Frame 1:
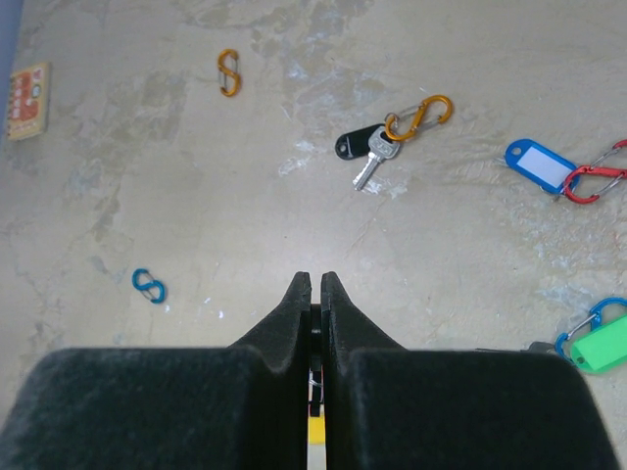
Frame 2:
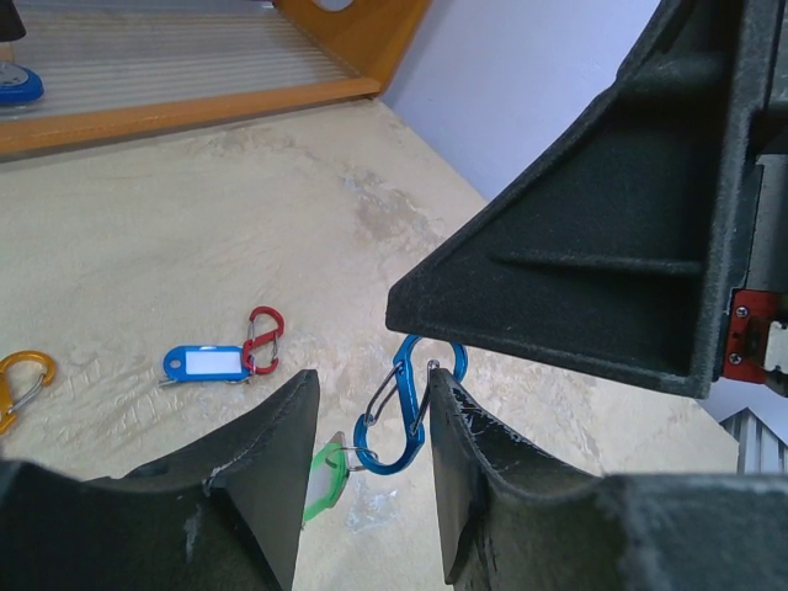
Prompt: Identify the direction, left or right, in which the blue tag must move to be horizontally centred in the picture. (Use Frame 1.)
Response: left

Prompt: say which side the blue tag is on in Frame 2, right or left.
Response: left

